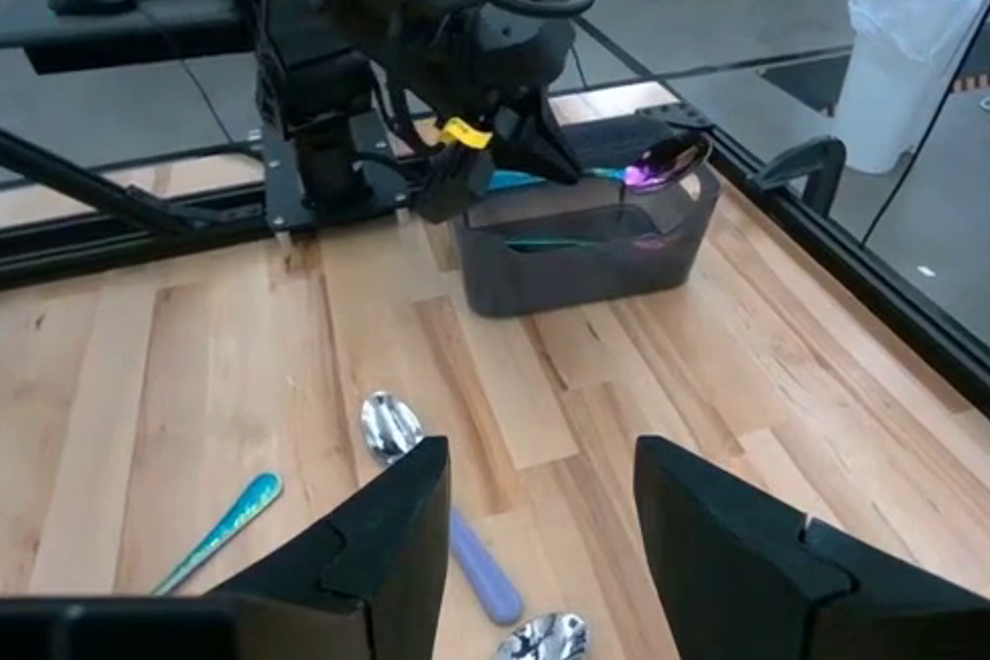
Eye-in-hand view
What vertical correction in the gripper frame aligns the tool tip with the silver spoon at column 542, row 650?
down 182 millimeters

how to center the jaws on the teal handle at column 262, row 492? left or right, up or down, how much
left 147 millimeters / down 163 millimeters

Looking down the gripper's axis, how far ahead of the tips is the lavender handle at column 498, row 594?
around 175 millimeters

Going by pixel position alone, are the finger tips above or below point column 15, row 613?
above

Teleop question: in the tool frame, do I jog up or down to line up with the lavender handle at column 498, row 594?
down

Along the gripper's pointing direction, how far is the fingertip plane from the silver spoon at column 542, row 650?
around 139 millimeters

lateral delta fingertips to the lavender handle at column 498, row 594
left 7 millimeters

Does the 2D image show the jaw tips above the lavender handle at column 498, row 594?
yes

